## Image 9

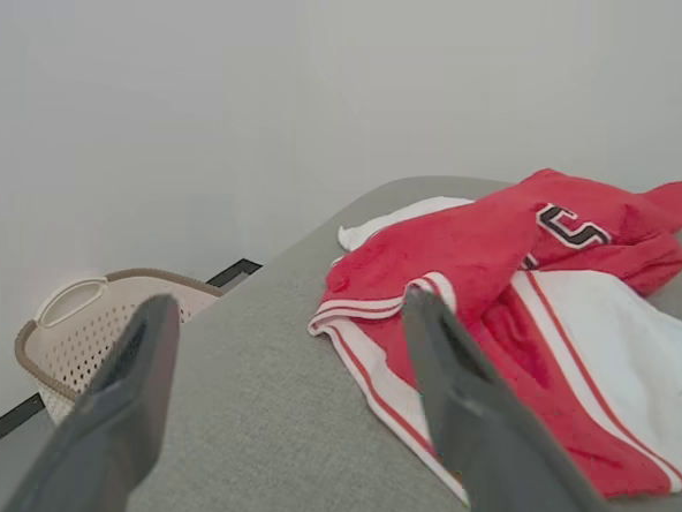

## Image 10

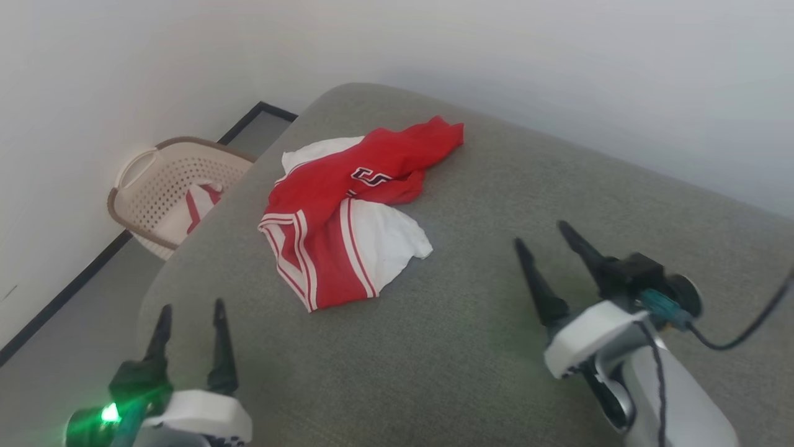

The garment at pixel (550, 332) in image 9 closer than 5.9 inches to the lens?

no

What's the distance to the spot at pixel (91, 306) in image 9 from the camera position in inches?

Looks like 34.0 inches.

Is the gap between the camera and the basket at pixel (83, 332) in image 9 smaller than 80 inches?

yes

